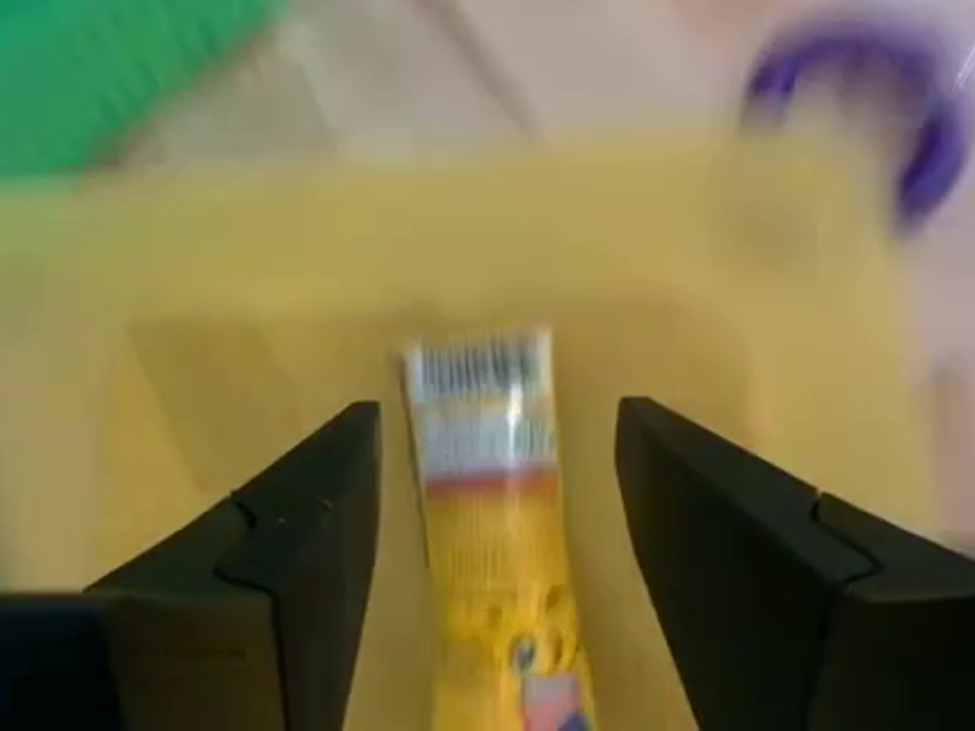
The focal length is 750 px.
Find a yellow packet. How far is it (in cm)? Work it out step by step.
Pixel: (489, 515)
Edge pixels: (428, 542), (562, 530)
Apparent size = √((562 - 428)² + (542 - 530)²) = 135 px
Physical size ≈ 2.5 cm
Depth = focal length · physical size / apparent size = 750 · 2.5 / 135 = 13.9 cm
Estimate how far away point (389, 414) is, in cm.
18.0
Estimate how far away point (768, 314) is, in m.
0.17
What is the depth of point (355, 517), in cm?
8.3
